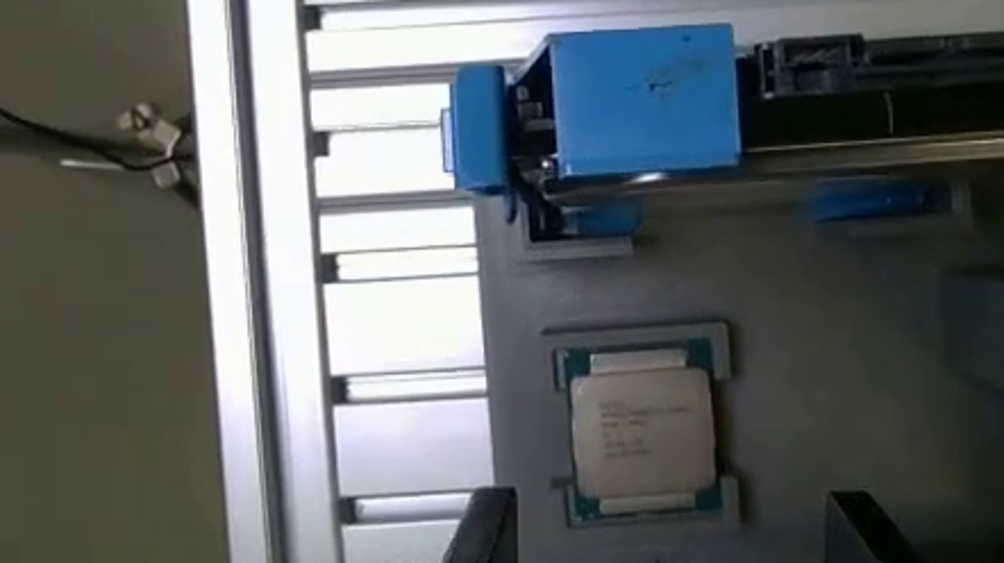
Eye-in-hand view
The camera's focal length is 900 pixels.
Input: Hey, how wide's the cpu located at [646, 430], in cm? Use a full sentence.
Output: The span of the cpu located at [646, 430] from edge to edge is 4.2 cm.
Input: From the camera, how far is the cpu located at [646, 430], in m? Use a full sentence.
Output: The depth of the cpu located at [646, 430] is 0.260 m.
